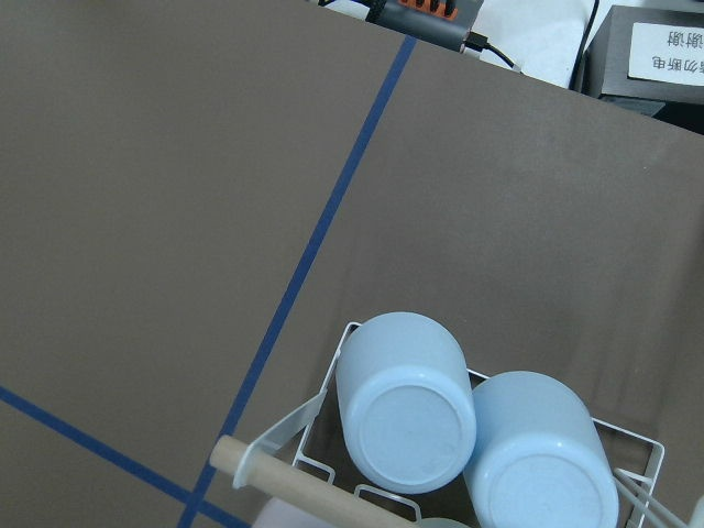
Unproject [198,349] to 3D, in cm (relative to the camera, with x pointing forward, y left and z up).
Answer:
(39.8, 12.1, -6.8)

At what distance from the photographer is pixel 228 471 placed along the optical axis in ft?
0.690

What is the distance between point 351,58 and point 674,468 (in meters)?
0.382

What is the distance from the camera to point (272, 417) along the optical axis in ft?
1.260

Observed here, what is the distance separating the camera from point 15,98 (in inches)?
17.78

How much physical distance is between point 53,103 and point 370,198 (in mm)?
295

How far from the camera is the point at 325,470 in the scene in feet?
1.216

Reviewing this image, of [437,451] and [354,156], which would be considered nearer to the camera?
[437,451]

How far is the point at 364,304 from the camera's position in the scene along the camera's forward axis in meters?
0.386

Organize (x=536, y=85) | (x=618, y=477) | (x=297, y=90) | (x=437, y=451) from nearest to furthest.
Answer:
(x=437, y=451) → (x=618, y=477) → (x=536, y=85) → (x=297, y=90)

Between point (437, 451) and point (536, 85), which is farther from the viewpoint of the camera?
point (536, 85)

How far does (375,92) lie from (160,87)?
0.607 ft

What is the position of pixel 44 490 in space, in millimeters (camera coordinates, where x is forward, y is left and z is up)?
(399, 244, -180)

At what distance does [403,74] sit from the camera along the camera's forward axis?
0.406 m

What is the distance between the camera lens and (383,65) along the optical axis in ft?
1.342

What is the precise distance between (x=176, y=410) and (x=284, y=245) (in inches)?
6.01

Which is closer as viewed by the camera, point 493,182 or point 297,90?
point 493,182

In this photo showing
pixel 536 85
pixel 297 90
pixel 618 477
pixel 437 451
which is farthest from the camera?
pixel 297 90

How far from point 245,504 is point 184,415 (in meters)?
0.081

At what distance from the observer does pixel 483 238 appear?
380 millimetres

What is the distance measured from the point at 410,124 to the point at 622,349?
22.6 centimetres

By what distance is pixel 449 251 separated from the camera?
1.255 feet

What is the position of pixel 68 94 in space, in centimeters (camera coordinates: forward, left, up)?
(44.5, 24.9, 14.8)
